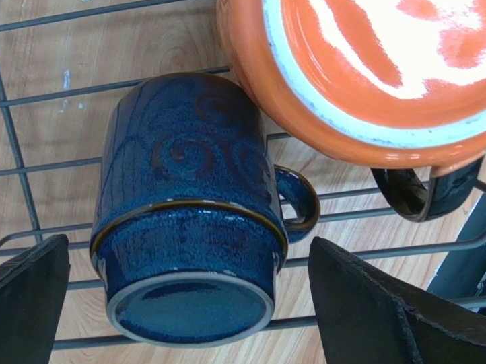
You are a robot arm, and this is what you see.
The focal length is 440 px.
[request] If this image had been mistakenly mirrored left-to-right, on which side of the dark blue mug at (x=189, y=201) would the orange mug at (x=421, y=40) appear, left or right?
[reply] Left.
[request] Suppose the dark blue mug at (x=189, y=201) is rotated so it points at the orange mug at (x=421, y=40). Does it then point left or right in the camera's view?
[reply] Right.
